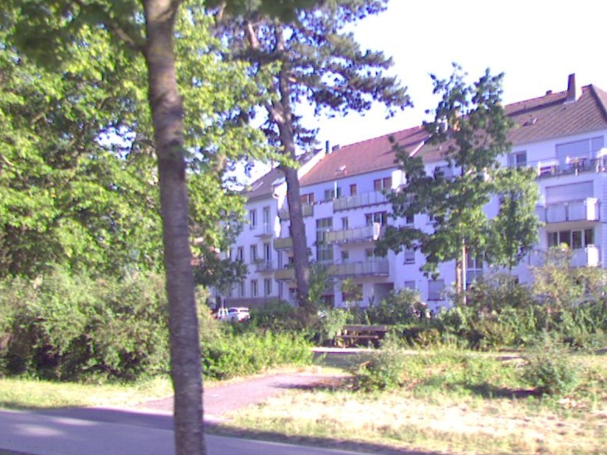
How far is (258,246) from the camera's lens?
79534 mm

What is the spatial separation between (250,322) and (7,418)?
24.9 m

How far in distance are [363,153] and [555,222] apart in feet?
87.1

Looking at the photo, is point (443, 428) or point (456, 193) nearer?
point (443, 428)

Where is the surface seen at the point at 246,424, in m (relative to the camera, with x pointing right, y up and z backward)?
(-0.68, -2.30, -9.79)

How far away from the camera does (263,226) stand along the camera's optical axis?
79311mm

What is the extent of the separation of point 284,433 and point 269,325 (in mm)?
26898

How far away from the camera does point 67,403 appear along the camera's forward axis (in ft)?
40.9

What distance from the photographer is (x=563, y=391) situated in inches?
364

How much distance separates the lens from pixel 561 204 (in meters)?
52.4

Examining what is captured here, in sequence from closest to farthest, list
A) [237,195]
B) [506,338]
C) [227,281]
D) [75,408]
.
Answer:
[75,408] < [237,195] < [506,338] < [227,281]

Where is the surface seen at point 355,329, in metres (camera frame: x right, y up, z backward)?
(1.98, -3.70, -30.83)

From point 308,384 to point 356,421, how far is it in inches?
151

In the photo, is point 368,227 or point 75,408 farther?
point 368,227

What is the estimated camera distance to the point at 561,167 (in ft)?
177

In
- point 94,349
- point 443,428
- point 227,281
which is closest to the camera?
point 443,428

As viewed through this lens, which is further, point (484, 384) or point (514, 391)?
point (484, 384)

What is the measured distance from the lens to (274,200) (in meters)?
77.3

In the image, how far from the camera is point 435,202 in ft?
147

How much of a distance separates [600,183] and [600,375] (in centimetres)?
4311

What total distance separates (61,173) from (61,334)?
627 cm

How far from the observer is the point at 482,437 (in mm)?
7908

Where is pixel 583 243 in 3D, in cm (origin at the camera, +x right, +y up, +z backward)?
(1741, -100, -5100)
